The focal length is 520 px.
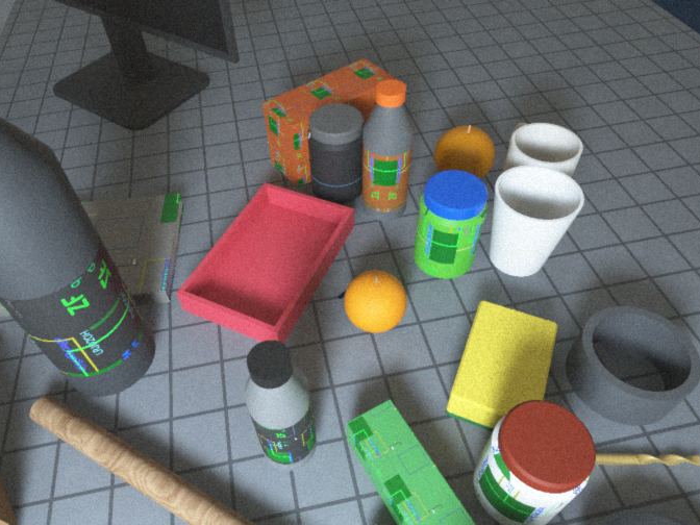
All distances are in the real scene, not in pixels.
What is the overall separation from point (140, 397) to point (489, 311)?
338mm

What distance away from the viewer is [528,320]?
1.619ft

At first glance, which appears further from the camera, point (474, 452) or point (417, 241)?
point (417, 241)

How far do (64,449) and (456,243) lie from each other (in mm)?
410

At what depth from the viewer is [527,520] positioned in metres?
0.39

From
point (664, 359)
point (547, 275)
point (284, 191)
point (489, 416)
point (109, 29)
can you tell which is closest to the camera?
point (489, 416)

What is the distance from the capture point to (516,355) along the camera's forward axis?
1.540 feet

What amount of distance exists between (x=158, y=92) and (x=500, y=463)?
0.72m

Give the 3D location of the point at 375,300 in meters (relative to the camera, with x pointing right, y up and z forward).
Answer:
(0.023, -0.035, 0.489)

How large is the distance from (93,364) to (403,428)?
0.27m

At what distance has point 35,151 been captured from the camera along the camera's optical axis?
329mm

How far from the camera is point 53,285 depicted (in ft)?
1.20

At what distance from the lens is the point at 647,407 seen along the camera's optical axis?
44.1 centimetres

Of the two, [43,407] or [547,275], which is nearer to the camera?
[43,407]

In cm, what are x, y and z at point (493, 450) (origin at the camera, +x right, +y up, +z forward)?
(9.9, -13.1, 37.1)

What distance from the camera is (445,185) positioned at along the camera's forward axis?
0.51 meters

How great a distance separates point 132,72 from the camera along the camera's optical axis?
0.81 meters
